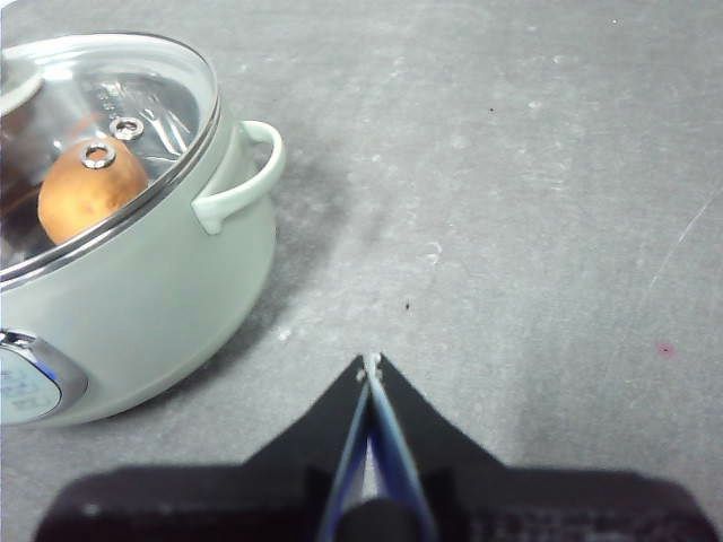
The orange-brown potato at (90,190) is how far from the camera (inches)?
12.2 in

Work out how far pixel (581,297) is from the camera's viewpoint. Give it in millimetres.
335 mm

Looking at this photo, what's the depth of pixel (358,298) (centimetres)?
35.9 cm

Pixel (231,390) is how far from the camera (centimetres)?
32.5 cm

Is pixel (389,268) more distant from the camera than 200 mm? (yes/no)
yes

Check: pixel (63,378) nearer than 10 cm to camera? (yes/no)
no

